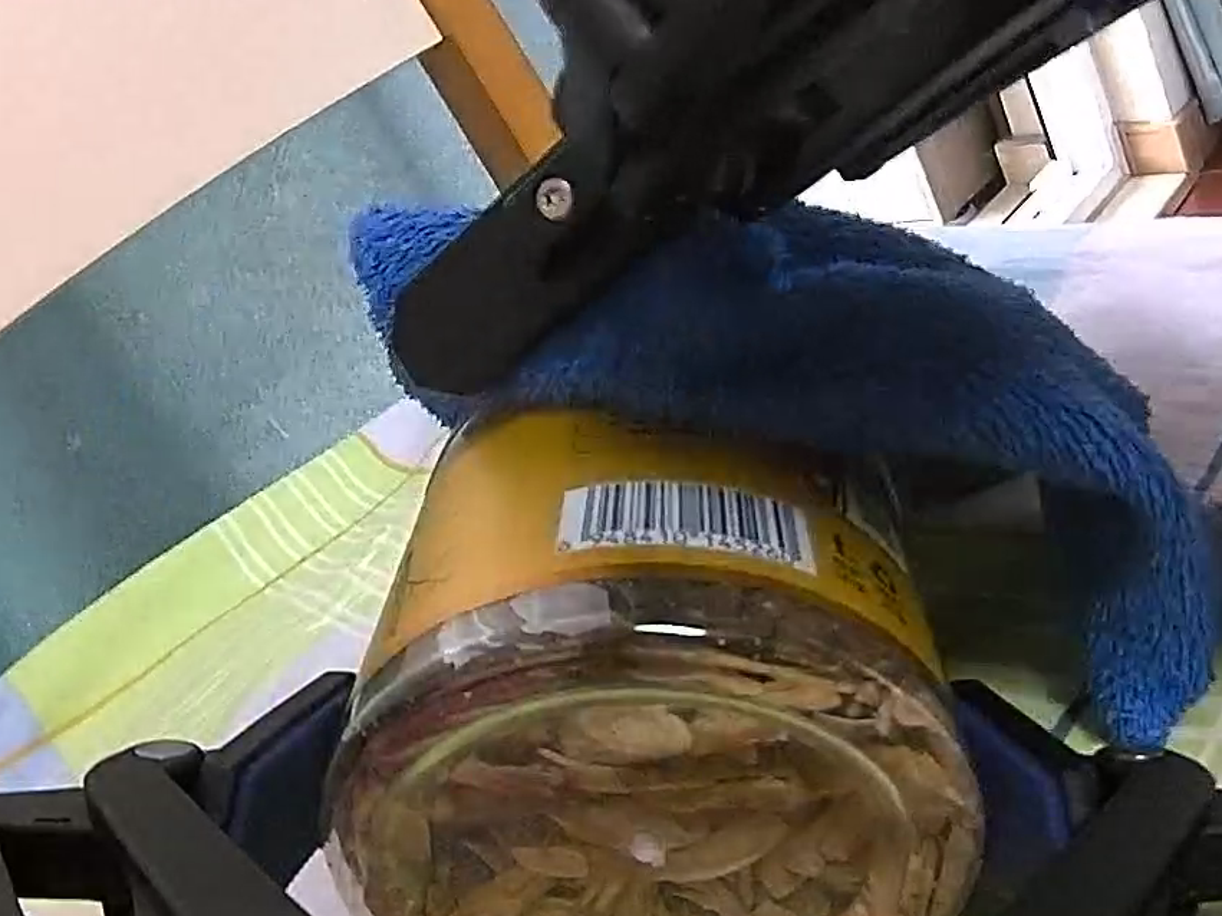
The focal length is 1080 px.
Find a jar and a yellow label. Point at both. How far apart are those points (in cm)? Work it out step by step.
Jar: pixel (652, 741), depth: about 10.8 cm
Yellow label: pixel (549, 496), depth: about 12.8 cm
Gap across the image: about 2.7 cm
Depth gap = 12.8 - 10.8 = 2.0 cm
Straight-line distance = sqrt(gap across the image^2 + depth gap^2) = sqrt(2.7^2 + 2.0^2) = 3.4 cm
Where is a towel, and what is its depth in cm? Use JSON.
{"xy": [803, 328], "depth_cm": 14.1}
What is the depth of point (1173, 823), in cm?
8.2
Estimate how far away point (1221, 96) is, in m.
1.215
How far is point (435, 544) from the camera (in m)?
0.131
